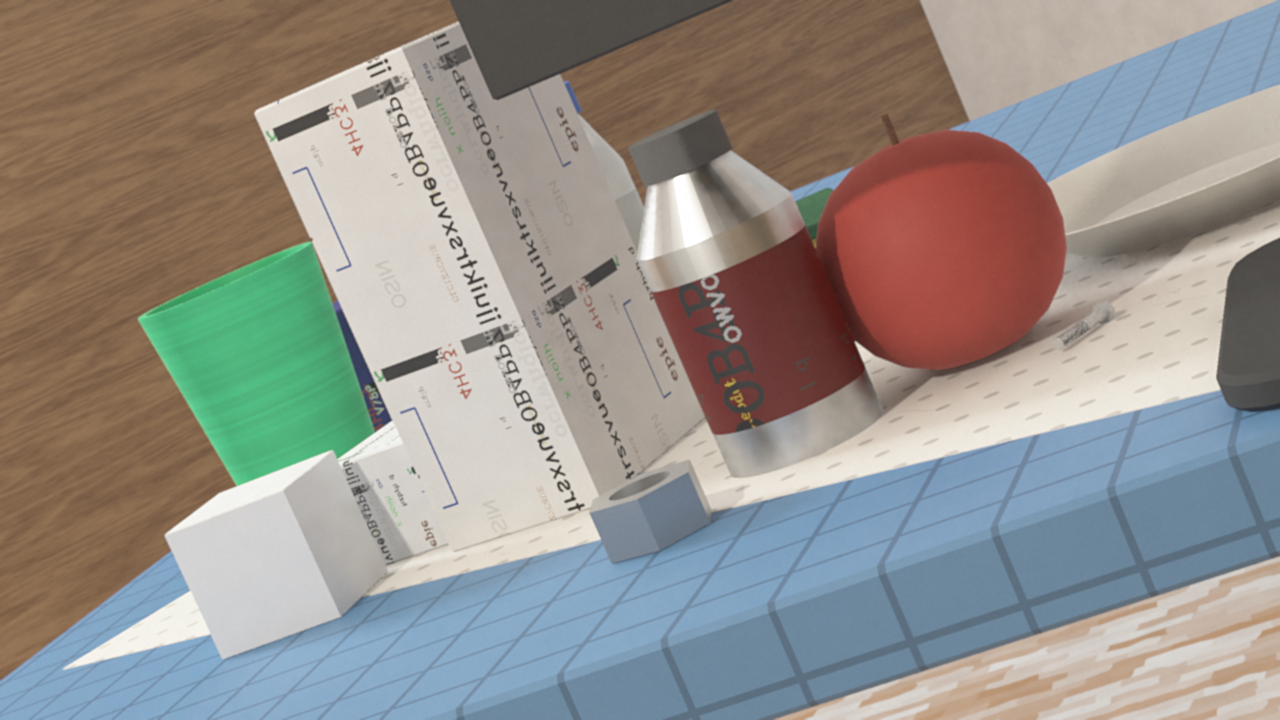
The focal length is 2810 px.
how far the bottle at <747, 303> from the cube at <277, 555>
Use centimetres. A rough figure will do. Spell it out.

Nineteen centimetres

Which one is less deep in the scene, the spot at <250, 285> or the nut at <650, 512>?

The nut at <650, 512>

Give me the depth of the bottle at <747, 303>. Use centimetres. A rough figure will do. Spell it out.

Eighty-six centimetres

